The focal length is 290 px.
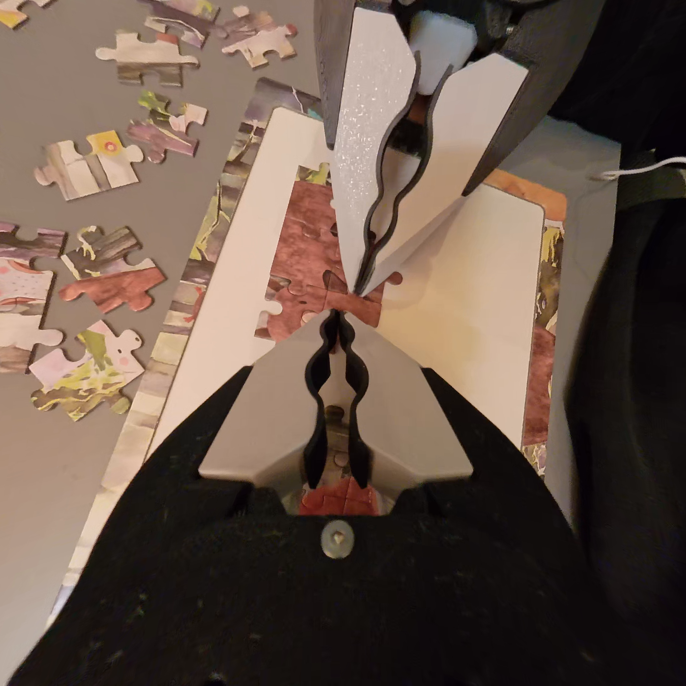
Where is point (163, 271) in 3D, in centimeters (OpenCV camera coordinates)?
(-9.0, -3.6, 14.3)

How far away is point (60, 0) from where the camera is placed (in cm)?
15.6

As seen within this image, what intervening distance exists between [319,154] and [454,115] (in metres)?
0.09

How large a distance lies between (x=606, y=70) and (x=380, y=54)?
0.19 meters

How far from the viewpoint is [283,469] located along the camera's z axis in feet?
0.22

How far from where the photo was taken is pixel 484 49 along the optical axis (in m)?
0.10

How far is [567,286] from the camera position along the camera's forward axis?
18.9 cm

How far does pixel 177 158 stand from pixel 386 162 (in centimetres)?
11.9

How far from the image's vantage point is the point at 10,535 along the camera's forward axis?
0.377ft

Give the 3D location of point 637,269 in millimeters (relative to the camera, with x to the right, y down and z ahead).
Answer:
(193, -48, 189)

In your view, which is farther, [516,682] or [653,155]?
[653,155]

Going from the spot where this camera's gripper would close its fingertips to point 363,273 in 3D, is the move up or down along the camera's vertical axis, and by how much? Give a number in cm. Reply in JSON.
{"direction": "up", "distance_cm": 2.1}

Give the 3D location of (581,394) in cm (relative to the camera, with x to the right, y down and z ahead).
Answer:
(13.8, 3.0, 16.7)

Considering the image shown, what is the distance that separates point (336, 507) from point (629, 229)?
0.27 meters

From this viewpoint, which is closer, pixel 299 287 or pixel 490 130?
pixel 490 130

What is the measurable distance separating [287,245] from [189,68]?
118 mm

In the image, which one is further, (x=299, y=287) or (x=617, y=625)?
(x=299, y=287)

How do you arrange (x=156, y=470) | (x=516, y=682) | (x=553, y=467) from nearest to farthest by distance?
(x=516, y=682) < (x=156, y=470) < (x=553, y=467)

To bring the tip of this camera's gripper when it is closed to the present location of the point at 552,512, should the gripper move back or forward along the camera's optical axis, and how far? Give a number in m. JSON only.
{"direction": "back", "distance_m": 0.095}

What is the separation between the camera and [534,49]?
0.09 metres

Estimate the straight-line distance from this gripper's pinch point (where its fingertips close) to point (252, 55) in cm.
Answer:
16.7

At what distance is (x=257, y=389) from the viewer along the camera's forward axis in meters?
0.09

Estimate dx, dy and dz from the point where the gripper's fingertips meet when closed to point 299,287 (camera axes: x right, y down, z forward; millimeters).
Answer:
(-23, -16, 2)

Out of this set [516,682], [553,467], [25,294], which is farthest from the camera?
[553,467]

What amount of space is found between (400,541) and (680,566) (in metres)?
0.17

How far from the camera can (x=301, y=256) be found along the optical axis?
0.518ft

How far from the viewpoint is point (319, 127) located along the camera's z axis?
6.85 inches
